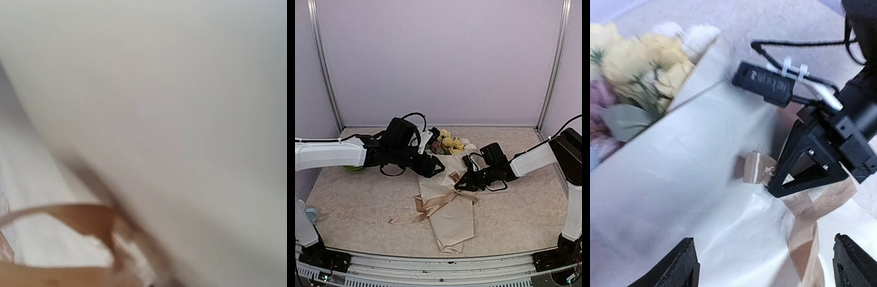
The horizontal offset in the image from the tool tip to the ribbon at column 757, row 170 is 0.5 cm to the left.
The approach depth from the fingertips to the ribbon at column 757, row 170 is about 10.0 cm.
